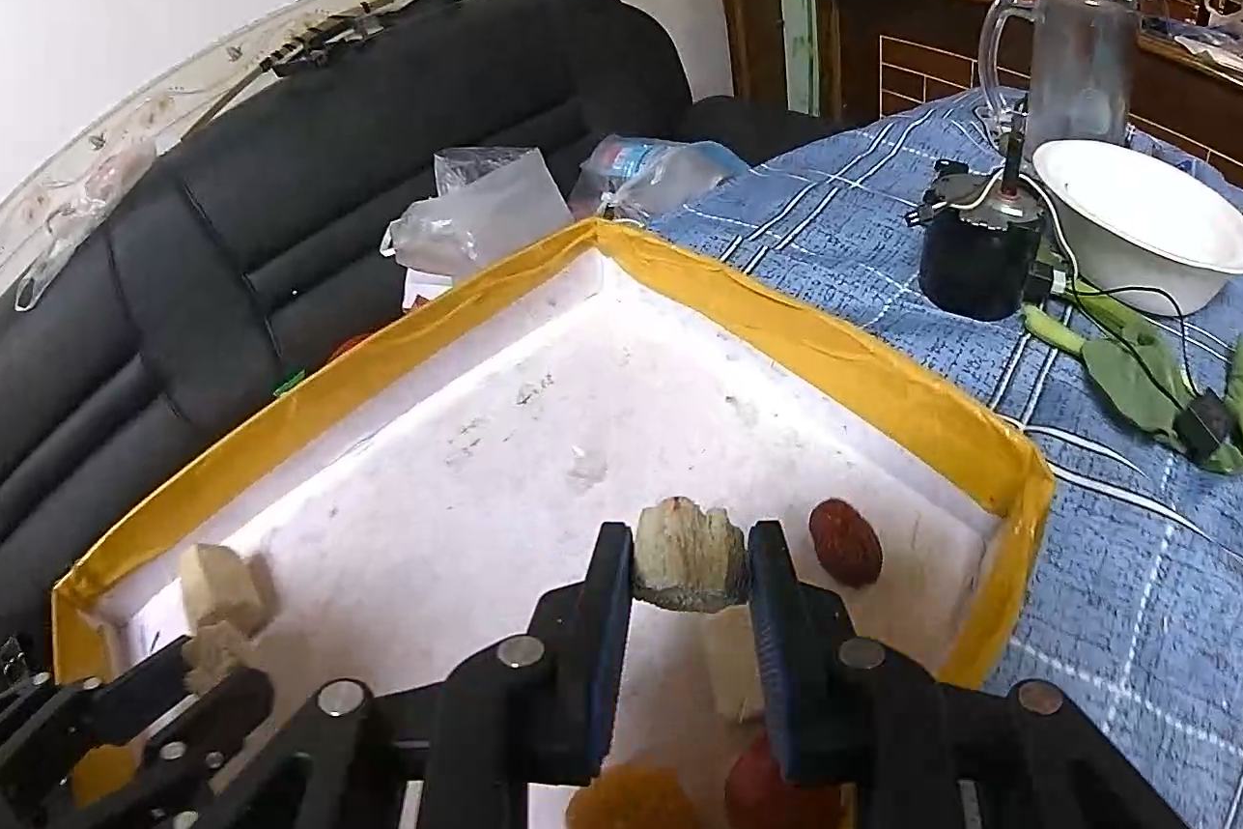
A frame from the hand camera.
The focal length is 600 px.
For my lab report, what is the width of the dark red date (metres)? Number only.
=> 0.020
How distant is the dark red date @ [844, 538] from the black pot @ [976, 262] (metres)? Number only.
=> 0.150
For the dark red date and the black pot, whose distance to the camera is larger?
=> black pot
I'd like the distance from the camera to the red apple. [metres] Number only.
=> 0.115
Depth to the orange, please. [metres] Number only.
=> 0.111
